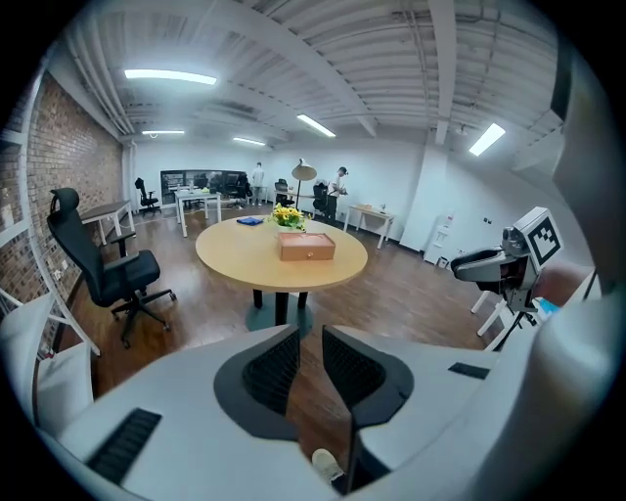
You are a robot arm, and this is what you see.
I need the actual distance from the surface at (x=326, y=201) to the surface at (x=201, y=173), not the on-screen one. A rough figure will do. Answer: 4.4 m.
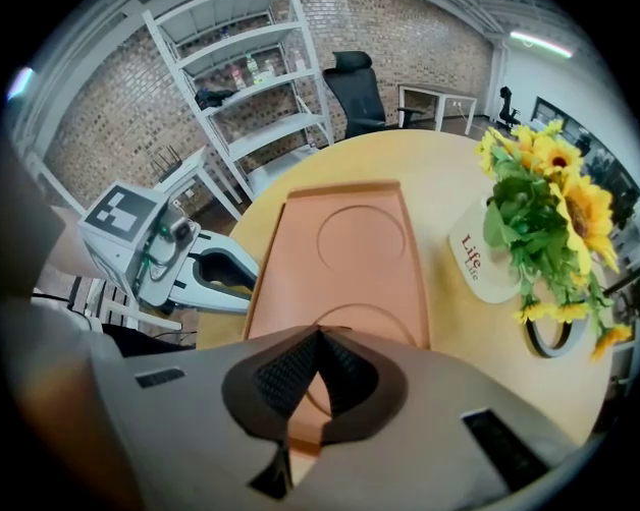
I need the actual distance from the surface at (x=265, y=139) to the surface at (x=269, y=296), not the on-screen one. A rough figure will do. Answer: 1.3 m.
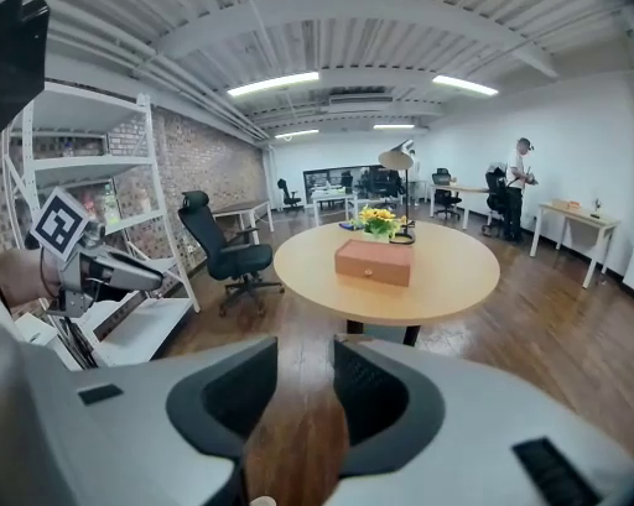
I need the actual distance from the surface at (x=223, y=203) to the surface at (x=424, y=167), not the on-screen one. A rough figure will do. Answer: 5.7 m.
